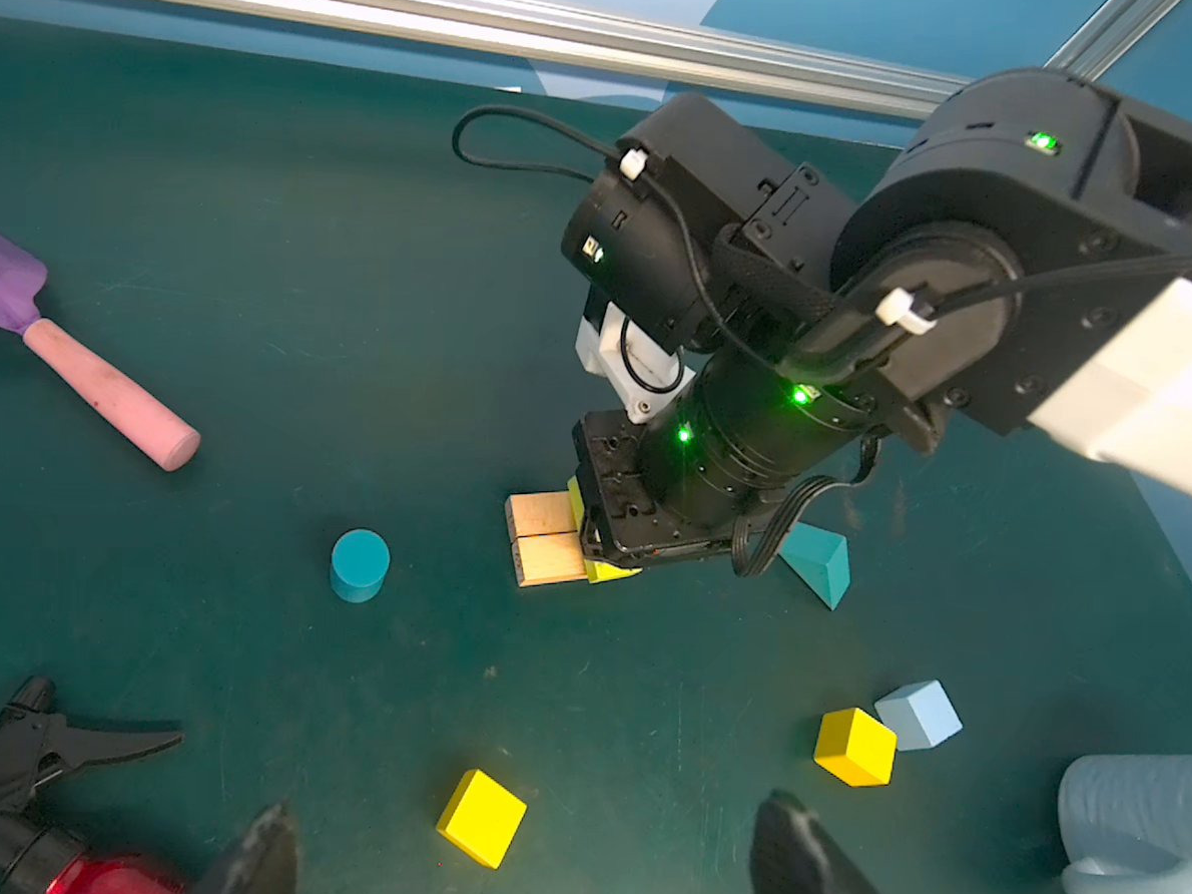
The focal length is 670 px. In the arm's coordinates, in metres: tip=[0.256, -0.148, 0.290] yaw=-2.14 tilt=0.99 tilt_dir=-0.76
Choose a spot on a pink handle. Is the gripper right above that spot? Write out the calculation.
Pink handle: at (113, 396)
Where the gripper would land: (353, 843)
Gap right in the image ≈ -0.150 m
Gap up in the image ≈ 0.196 m
Image right, in the arm's axes = (cos(yaw), sin(yaw)) = (cos(-2.14), sin(-2.14)) = (-0.539, -0.842)
Image up, in the arm's axes = (-sin(yaw), cos(yaw)) = (0.842, -0.539)
Move = gap right × image right + gap up × image up = -0.150 × (-0.539, -0.842) + 0.196 × (0.842, -0.539) = (0.246, 0.021) m
Target = tip + move = (0.256, -0.148) + (0.246, 0.021) = (0.502, -0.127) m
Distance to move = √(0.246² + 0.021²) = 0.247 m
Lined up (within 0.02 m)? 0.247 ≥ 0.02, so no
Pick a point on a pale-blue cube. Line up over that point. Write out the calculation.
Pale-blue cube: at (918, 716)
Where the gripper would land: (353, 843)
Gap right in the image ≈ 0.333 m
Gap up in the image ≈ 0.062 m
Image right, in the arm's axes = (cos(yaw), sin(yaw)) = (cos(-2.14), sin(-2.14)) = (-0.539, -0.842)
Image up, in the arm's axes = (-sin(yaw), cos(yaw)) = (0.842, -0.539)
Move = gap right × image right + gap up × image up = 0.333 × (-0.539, -0.842) + 0.062 × (0.842, -0.539) = (-0.127, -0.314) m
Target = tip + move = (0.256, -0.148) + (-0.127, -0.314) = (0.129, -0.462) m
Distance to move = √((-0.127)² + (-0.314)²) = 0.339 m
Lined up before the move (within 0.02 m)? 0.339 ≥ 0.02, so no
